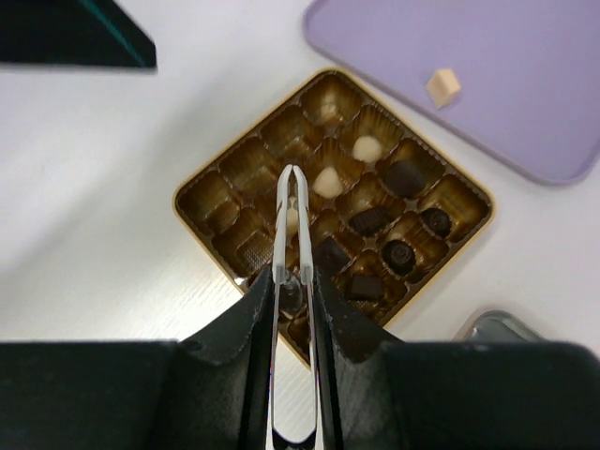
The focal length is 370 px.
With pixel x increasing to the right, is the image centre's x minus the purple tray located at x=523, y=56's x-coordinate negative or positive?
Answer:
negative
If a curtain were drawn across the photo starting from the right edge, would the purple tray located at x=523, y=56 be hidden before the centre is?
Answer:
yes
